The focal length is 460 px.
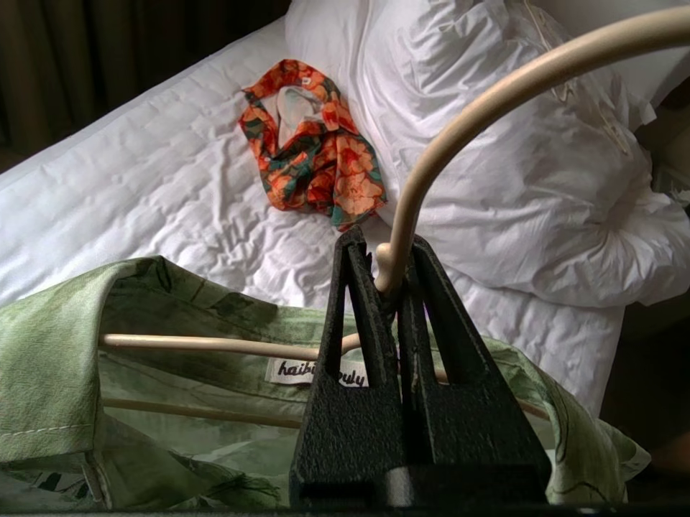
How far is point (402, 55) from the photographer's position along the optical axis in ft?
2.91

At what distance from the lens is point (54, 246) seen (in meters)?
0.77

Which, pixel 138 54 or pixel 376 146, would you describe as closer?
pixel 376 146

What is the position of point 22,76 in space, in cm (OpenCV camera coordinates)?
(-94.8, -53.6, 136.0)

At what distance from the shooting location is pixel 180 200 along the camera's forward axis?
88.8 centimetres

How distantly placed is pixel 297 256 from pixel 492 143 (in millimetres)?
423

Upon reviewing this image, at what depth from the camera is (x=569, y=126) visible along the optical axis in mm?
873

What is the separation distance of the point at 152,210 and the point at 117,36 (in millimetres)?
988

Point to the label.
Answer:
(307, 369)

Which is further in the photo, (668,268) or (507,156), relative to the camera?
(668,268)

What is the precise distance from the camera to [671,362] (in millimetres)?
1562

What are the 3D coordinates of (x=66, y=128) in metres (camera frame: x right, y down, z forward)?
(-0.964, -0.449, 1.602)

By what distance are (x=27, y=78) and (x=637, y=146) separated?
168.1 cm

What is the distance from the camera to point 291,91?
1.03 meters

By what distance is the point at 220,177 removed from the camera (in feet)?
3.10

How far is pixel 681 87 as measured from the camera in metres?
1.39

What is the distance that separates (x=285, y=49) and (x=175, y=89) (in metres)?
0.32

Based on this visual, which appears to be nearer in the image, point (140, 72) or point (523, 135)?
point (523, 135)
